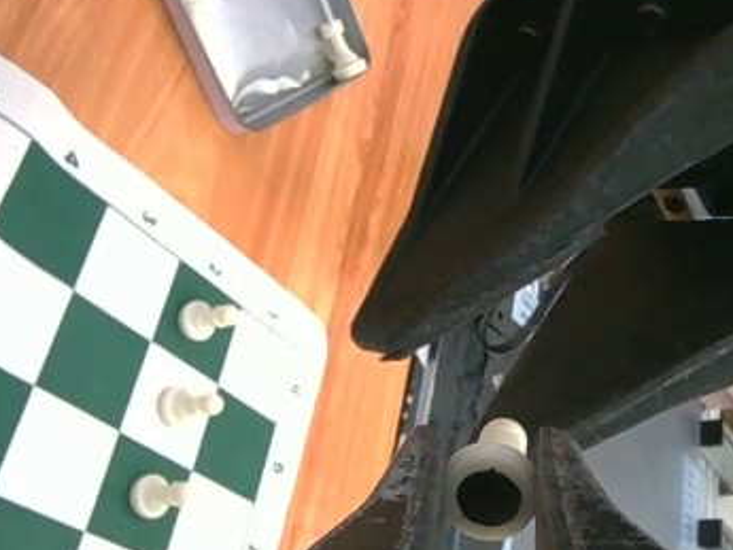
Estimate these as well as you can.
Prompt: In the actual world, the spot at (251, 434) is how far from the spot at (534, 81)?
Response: 24.7 centimetres

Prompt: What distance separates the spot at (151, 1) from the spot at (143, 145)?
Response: 6.3 centimetres

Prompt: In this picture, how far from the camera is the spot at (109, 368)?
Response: 34.3 centimetres

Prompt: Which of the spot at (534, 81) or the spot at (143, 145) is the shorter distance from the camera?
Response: the spot at (534, 81)

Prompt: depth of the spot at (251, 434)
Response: 39.4 centimetres

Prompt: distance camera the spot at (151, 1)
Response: 39.3 centimetres

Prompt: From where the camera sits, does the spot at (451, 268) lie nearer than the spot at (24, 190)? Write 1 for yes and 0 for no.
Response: 1

